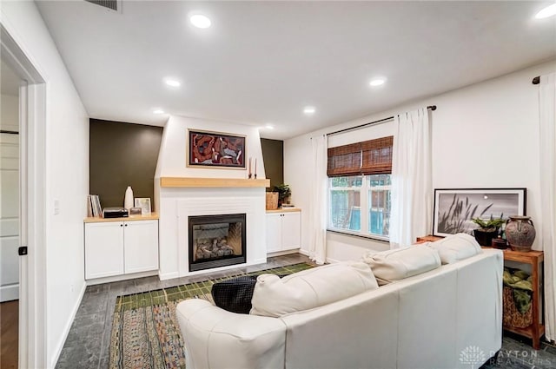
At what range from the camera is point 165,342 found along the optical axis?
225 cm

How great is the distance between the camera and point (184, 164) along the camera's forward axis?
4074 mm

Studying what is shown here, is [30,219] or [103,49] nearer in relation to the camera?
[30,219]

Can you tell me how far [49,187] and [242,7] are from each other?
180 centimetres

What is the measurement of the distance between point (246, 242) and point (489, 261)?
3346 mm

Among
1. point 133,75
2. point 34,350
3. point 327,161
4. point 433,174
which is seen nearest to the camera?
point 34,350

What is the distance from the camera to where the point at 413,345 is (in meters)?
1.37

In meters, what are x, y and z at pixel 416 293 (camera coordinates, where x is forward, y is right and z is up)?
(1.39, 0.73, -0.57)

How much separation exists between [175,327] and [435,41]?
10.8 feet

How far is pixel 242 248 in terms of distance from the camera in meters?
4.47

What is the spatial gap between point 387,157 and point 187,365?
3336 mm

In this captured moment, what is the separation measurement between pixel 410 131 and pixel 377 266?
2419 millimetres

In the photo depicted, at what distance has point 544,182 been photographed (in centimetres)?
227

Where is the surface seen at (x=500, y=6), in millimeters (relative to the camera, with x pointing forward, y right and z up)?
(1612, 1366, 1092)

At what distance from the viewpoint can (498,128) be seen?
2598 millimetres

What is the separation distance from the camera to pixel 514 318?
2264 mm

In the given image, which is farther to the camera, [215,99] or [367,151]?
[367,151]

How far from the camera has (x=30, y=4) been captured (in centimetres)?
151

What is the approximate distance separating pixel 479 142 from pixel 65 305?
14.0 ft

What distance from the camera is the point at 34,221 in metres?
1.72

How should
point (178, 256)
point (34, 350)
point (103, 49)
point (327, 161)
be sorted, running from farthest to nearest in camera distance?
point (327, 161), point (178, 256), point (103, 49), point (34, 350)

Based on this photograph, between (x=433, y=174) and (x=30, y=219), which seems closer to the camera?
(x=30, y=219)

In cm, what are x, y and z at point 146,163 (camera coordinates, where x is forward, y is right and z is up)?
(454, -227, 36)
